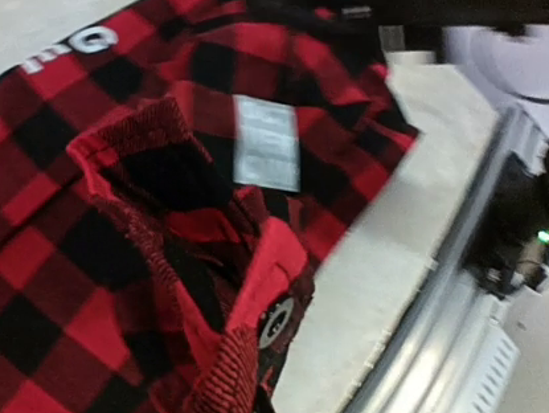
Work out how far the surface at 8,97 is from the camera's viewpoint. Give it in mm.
274 mm
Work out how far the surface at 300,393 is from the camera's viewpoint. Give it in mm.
304 mm
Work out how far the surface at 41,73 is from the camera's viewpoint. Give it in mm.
290 mm
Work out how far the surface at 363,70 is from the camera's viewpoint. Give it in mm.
437 mm
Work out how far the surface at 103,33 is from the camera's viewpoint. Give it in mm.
330 mm
